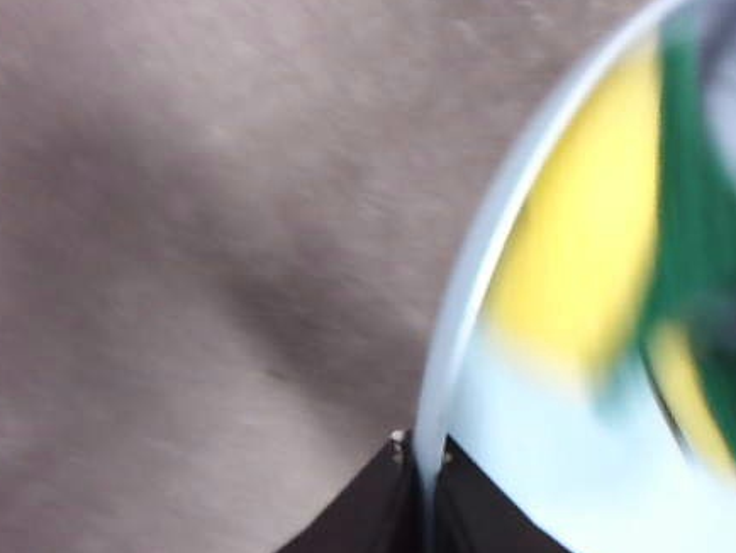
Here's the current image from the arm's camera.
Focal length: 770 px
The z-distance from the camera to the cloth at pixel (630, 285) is six inches.
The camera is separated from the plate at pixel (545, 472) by six inches.
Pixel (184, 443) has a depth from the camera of twelve inches.
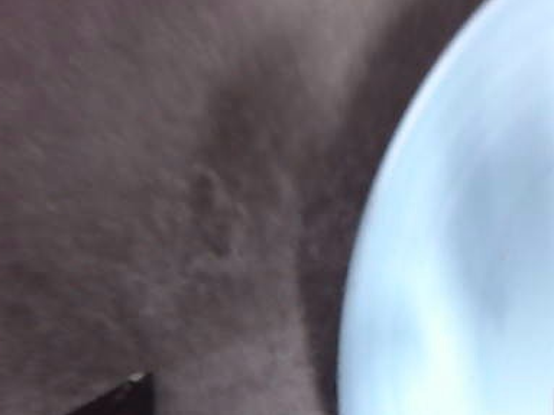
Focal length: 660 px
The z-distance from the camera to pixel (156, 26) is six inches.
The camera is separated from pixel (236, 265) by six inches.
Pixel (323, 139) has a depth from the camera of six inches.
